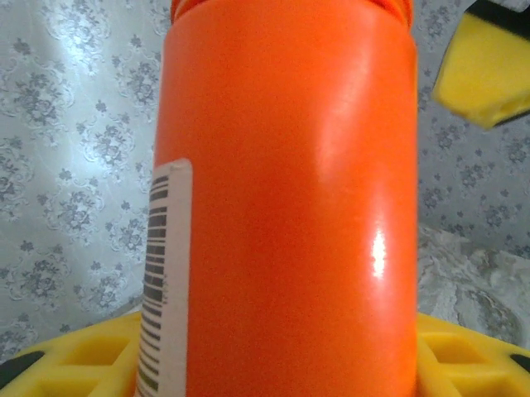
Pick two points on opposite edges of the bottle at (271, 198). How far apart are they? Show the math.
Actual span: about 4.9 cm
Edge pixels: (149, 198), (416, 198)
Span in the image = 416 - 149 = 267 px
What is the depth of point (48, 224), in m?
0.362
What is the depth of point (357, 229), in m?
0.051
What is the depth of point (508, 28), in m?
0.151
